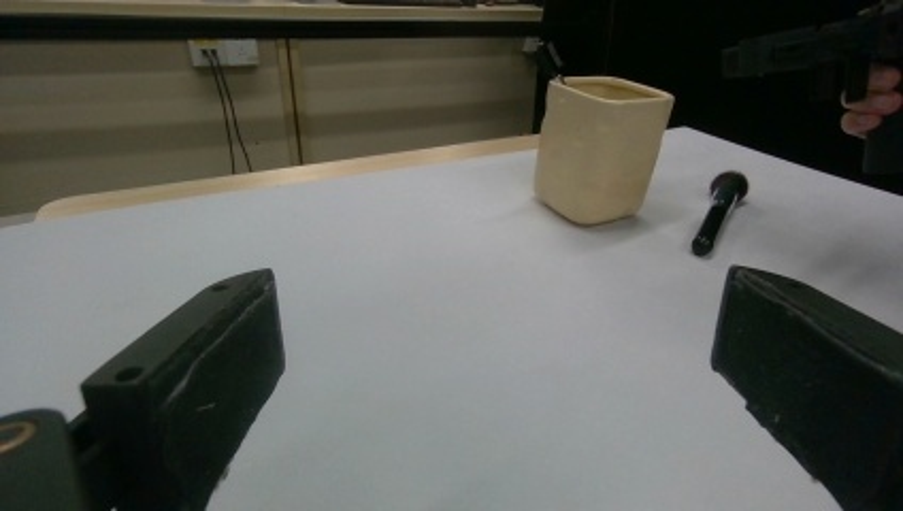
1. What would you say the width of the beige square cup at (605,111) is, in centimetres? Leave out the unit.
9.5
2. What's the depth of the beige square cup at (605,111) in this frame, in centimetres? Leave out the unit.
34.2
